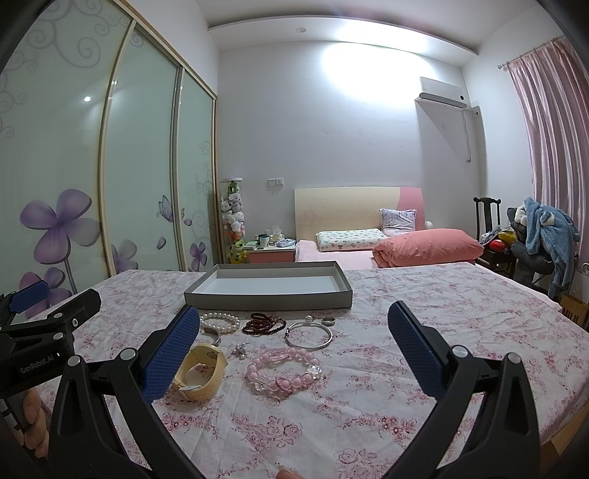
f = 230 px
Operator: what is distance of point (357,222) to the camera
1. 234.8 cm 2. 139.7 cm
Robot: 1
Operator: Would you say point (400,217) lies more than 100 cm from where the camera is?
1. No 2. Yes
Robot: 2
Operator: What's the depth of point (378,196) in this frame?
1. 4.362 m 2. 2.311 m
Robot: 2
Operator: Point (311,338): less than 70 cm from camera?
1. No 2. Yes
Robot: 2
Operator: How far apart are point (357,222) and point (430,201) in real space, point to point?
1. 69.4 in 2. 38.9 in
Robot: 2
